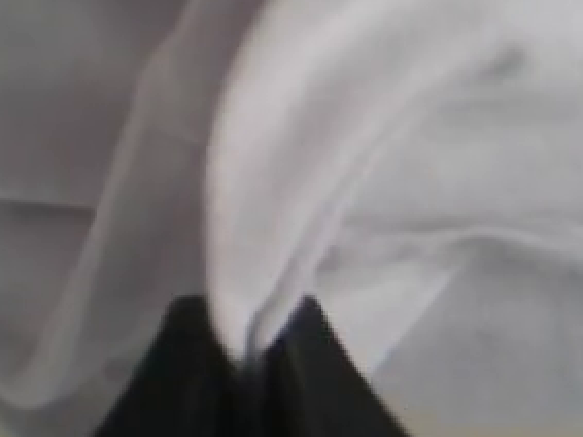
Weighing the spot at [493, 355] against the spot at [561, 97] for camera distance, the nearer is the spot at [561, 97].
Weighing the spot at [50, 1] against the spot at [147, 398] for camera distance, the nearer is the spot at [147, 398].
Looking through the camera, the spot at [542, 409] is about 16.6 centimeters away.
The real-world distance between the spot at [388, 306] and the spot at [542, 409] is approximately 3.2 centimeters.
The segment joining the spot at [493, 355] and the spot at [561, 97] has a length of 4.5 centimeters.
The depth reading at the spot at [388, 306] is 15.4 centimeters.
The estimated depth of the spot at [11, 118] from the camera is 14.5 centimeters.
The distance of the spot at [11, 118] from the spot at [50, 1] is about 1.9 centimeters.
